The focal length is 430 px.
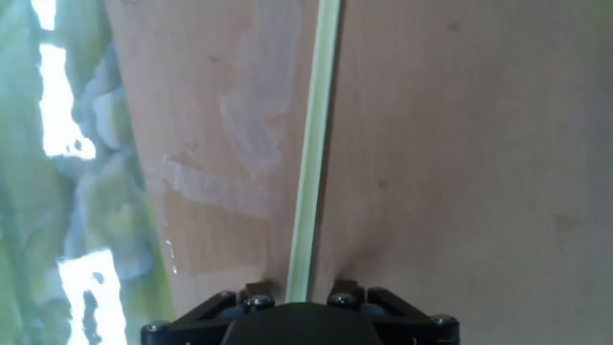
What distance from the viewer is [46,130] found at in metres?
0.248

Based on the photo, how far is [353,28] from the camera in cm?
23.4

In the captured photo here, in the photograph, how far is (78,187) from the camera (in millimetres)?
255

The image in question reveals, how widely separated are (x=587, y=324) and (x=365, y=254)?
0.478 feet

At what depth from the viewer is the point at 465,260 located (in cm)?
25.9

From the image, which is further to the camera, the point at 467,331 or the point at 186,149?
the point at 467,331

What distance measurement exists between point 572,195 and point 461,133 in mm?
76

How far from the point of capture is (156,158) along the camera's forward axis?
0.811ft

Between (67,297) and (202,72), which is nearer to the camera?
(202,72)

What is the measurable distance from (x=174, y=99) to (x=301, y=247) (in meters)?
0.111

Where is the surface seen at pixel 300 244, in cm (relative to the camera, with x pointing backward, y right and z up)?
(-25.6, -0.5, -4.5)

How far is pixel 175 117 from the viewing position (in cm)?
24.2

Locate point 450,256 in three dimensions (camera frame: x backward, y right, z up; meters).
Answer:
(-0.259, 0.084, -0.052)

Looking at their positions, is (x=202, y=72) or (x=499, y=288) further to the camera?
(x=499, y=288)

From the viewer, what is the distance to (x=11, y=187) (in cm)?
25.5

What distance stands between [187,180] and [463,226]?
6.43 inches

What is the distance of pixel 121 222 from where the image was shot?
259 millimetres

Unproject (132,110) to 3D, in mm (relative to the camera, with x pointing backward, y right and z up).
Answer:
(-243, -99, 32)

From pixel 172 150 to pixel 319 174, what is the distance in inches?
3.32

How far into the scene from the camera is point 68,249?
0.263 m

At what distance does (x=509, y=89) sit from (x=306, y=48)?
0.114 meters
